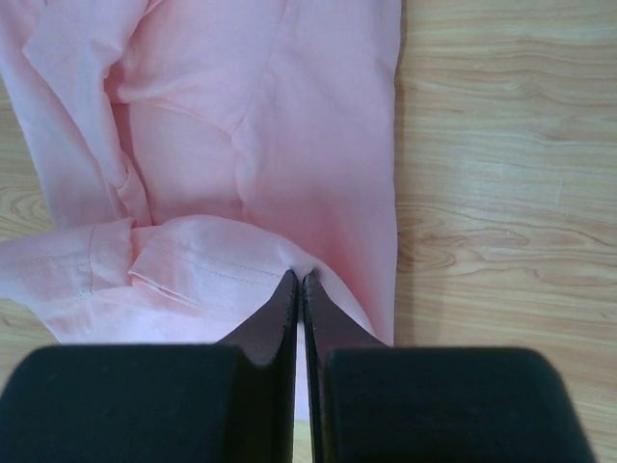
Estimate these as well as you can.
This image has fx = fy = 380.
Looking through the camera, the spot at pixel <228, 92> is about 203 mm away.
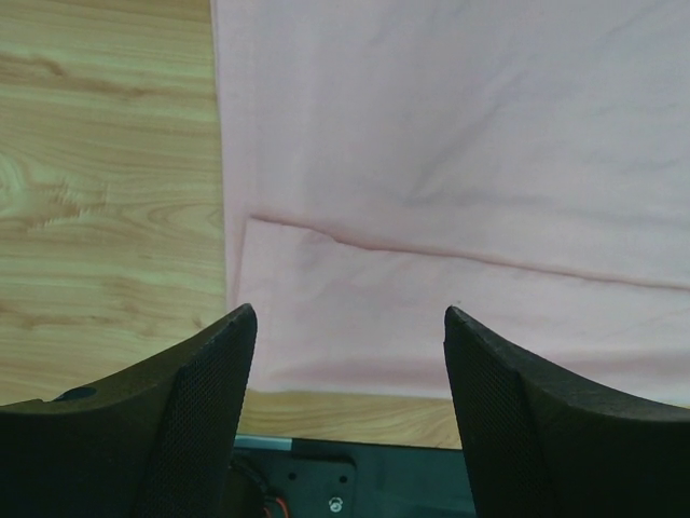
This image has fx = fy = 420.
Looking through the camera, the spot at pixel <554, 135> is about 301 mm away.
